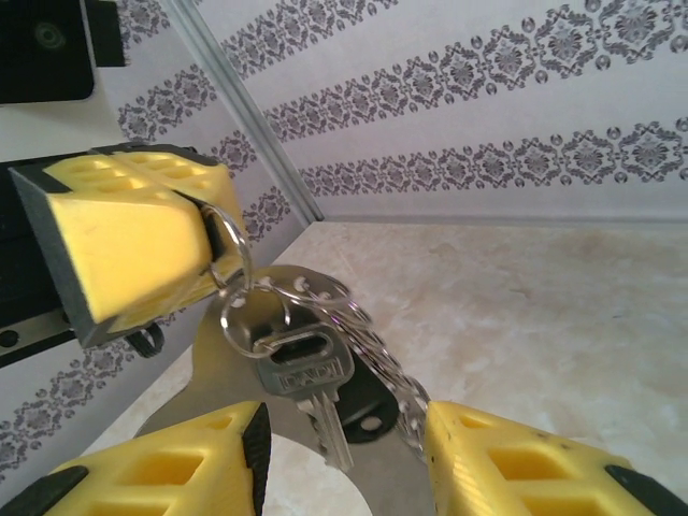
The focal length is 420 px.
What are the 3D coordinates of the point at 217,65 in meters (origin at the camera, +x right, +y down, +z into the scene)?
(-0.232, -0.362, 0.769)

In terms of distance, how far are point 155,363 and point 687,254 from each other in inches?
30.64

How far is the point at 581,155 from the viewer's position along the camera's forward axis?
0.486 m

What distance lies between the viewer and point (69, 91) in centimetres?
14.8

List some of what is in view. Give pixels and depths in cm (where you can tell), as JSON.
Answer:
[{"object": "short beaded chain", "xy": [382, 344]}, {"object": "small silver key", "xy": [304, 371], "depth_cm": 11.6}]

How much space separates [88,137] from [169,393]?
0.589 meters

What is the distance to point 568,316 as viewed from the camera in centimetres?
41.9

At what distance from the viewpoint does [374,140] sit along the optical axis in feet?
2.242

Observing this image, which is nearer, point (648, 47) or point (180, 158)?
point (180, 158)

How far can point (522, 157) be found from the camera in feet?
1.758

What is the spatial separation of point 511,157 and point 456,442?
1.771ft

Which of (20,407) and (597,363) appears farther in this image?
(20,407)

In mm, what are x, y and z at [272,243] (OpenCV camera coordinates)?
(-151, -40, 892)

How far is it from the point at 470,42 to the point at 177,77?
0.516 metres

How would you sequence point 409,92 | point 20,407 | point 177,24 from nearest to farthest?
point 409,92, point 20,407, point 177,24

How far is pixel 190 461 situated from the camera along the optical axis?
7.1 centimetres

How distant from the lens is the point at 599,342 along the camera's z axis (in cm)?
38.2

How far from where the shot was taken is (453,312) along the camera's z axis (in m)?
0.500
